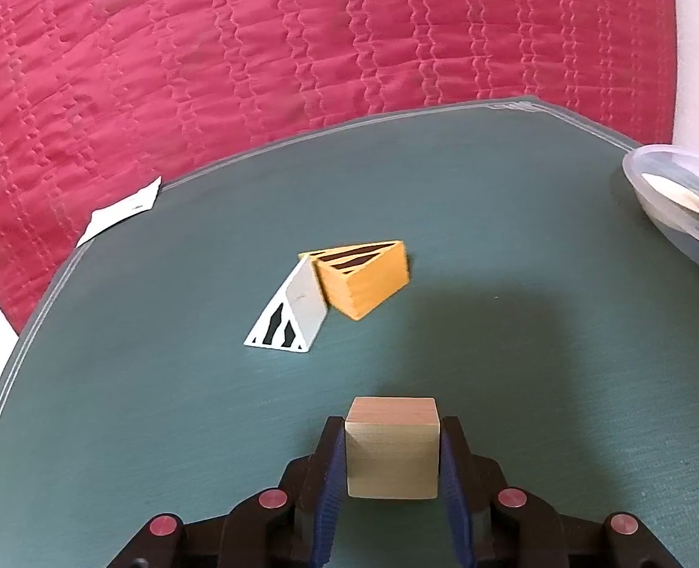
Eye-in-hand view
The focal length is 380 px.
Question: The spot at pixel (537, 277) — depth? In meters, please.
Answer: The depth is 0.197 m.

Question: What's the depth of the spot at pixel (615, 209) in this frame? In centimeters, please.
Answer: Maybe 23.9 cm.

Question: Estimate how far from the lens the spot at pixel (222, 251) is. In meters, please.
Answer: Somewhere near 0.305 m.

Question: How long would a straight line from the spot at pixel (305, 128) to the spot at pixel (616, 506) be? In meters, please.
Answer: It comes to 0.615 m.

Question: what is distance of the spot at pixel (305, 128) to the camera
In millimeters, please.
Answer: Looks like 578 mm.

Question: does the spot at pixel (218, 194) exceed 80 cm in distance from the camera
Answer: no

